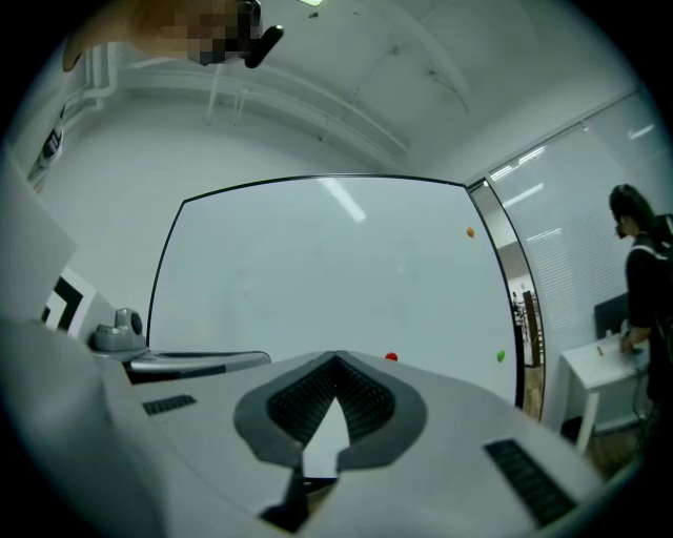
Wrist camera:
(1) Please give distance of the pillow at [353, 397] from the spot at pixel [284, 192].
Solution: This image doesn't seem to have a pillow in it.
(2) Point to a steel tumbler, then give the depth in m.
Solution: I can't answer that: there isn't a steel tumbler in the photo.
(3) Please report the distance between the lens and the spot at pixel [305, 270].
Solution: 0.383 m.
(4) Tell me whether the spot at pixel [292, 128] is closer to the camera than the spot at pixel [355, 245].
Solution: Nope.
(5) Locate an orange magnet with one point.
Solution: [470, 233]
